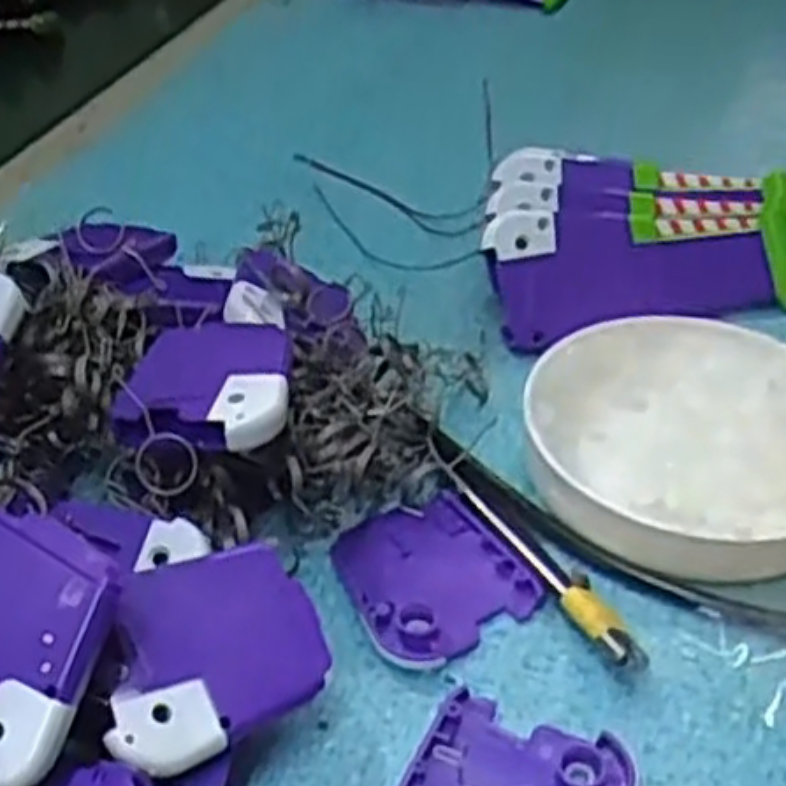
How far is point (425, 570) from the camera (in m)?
0.351
